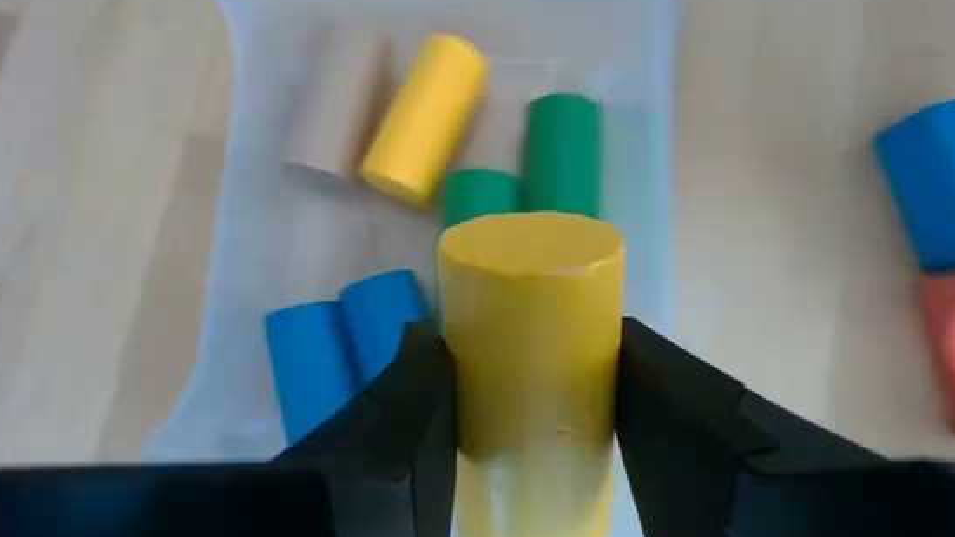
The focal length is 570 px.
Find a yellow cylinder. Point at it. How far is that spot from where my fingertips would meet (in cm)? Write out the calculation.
Where the fingertips would meet: at (533, 356), depth ≈ 10.9 cm
Yellow cylinder: at (417, 138), depth ≈ 20.9 cm
Ahead = object depth - fingertip depth = 20.9 - 10.9 = 10.0 cm
Right of the fingertips ≈ -3.3 cm
Down from the fingertips ≈ -6.3 cm
Straight-line distance = √(ahead² + right² + down²) = √(10.0² + (-3.3)² + (-6.3)²) = 12.3 cm
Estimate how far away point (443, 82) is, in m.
0.21
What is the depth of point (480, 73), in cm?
21.9
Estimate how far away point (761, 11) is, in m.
0.25
